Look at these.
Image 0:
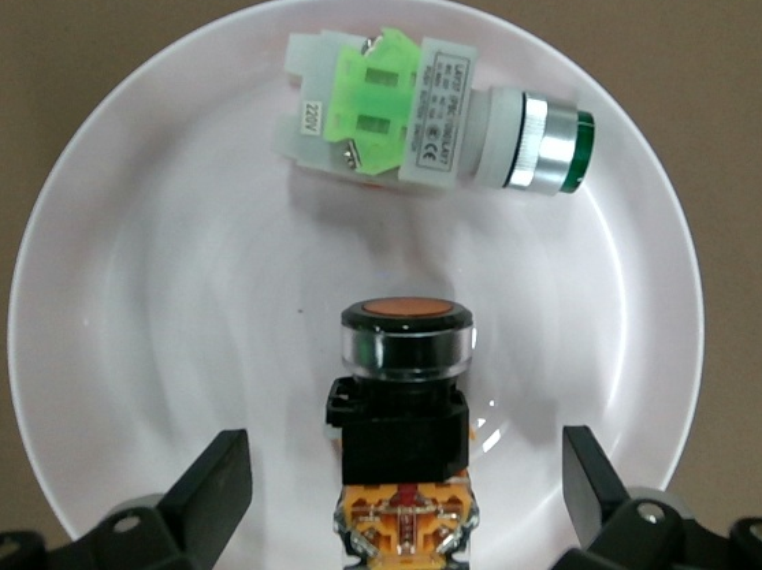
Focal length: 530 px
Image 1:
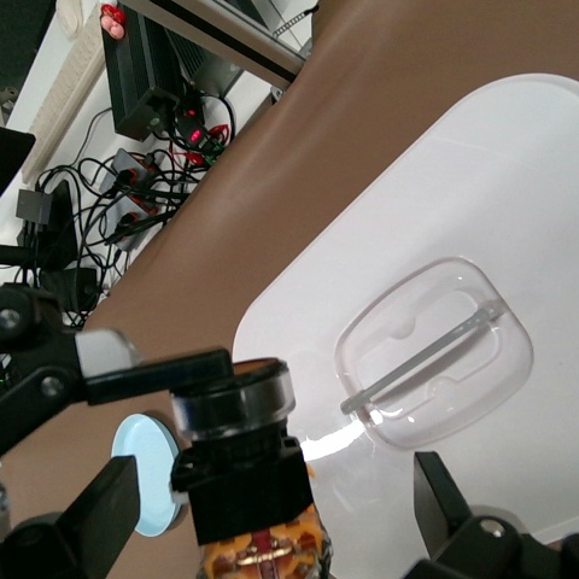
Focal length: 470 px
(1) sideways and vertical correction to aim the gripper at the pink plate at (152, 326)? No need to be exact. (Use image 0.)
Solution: I'd say 73 millimetres to the left and 37 millimetres up.
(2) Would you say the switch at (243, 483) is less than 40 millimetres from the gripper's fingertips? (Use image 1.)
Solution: yes
